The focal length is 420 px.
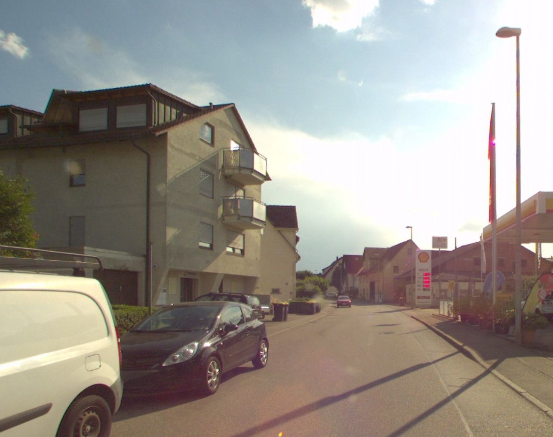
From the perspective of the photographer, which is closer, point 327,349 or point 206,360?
point 206,360

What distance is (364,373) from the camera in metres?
7.64

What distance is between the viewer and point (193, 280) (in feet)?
80.6

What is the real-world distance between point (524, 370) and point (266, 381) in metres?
4.81

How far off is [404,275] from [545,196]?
51.3 m

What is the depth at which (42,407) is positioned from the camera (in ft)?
12.4

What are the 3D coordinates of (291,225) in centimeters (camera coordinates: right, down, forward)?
(167, 66, 4058)

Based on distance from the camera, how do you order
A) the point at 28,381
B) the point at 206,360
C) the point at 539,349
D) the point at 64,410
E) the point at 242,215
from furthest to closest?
the point at 242,215, the point at 539,349, the point at 206,360, the point at 64,410, the point at 28,381

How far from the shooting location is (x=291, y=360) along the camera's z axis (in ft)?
32.6

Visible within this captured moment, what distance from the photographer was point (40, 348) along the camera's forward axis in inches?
156

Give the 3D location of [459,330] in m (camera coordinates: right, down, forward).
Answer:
(6.68, 4.00, 14.02)

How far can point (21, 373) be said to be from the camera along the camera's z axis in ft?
12.2

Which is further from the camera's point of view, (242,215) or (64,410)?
(242,215)

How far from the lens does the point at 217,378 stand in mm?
6984

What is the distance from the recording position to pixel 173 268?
2165 centimetres

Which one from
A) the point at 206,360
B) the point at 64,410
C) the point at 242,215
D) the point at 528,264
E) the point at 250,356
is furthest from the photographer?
the point at 528,264

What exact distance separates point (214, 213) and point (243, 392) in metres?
18.7

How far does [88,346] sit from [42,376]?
2.04 ft

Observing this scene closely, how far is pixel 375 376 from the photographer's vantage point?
23.8ft

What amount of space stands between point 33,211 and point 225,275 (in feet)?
58.2

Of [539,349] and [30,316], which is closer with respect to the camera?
[30,316]

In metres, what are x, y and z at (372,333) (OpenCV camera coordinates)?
(3.69, 4.40, 15.59)

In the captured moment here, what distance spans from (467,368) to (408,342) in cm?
508
